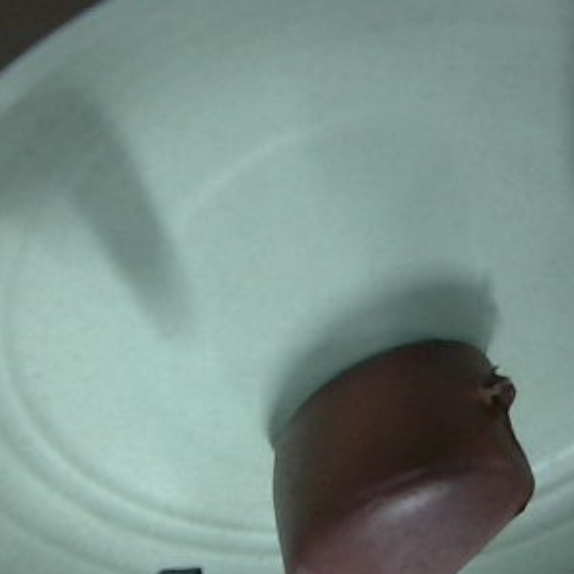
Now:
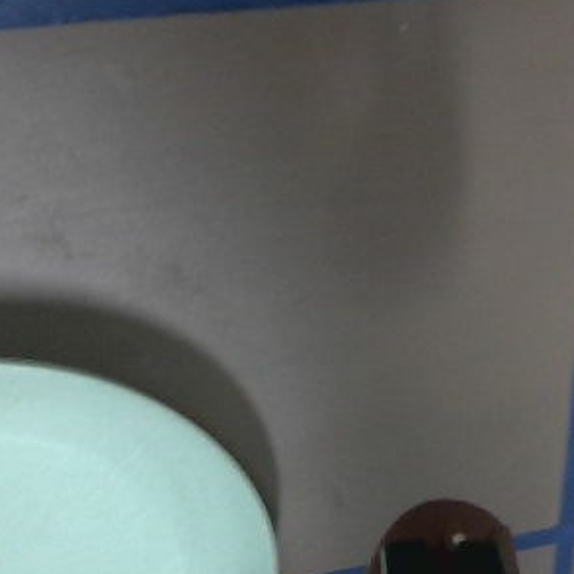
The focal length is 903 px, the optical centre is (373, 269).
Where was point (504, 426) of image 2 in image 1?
out of view
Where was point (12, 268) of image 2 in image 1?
out of view
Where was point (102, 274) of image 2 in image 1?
out of view
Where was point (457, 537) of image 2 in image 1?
on the gripper
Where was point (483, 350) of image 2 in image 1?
out of view
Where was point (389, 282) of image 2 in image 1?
out of view
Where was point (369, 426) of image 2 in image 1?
out of view
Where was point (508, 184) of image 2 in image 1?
out of view
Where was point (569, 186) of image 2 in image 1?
out of view
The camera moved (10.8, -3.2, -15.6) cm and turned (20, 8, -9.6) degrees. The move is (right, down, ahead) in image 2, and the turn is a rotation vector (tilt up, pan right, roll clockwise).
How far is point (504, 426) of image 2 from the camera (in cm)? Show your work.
In image 1: out of view, so can't triangulate
Depth by eye ≈ 35.9 cm
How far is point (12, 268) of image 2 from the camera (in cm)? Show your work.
In image 1: out of view, so can't triangulate
Depth by eye ≈ 28.3 cm
